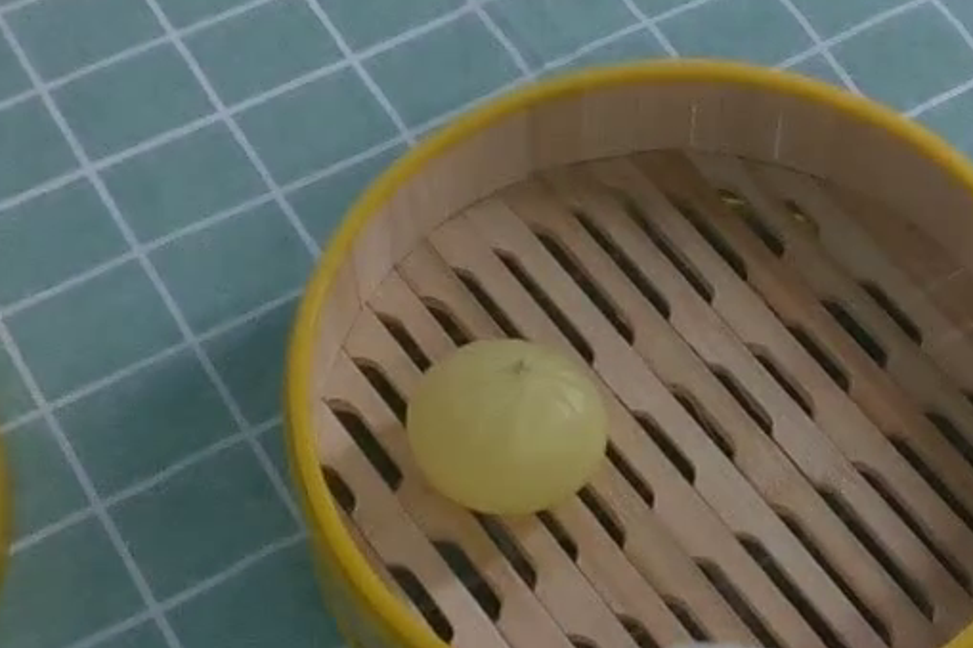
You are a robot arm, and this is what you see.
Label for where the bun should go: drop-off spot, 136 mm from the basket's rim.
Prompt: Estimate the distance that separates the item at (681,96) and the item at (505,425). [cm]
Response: 13.3

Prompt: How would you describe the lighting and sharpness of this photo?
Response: Dim and slightly soft

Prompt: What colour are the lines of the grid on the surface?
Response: White or pale grey

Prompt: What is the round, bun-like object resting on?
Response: The slatted wooden base of the basket

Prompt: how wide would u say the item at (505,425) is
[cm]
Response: 5.7

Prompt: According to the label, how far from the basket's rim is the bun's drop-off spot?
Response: The label puts the drop-off spot 136 mm from the basket's rim.

